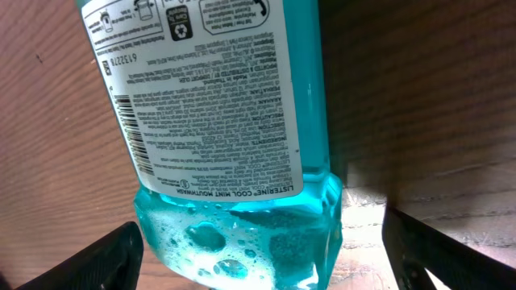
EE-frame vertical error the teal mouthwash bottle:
6 cm up.
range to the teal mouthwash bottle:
6 cm.
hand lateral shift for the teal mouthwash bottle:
1 cm left.
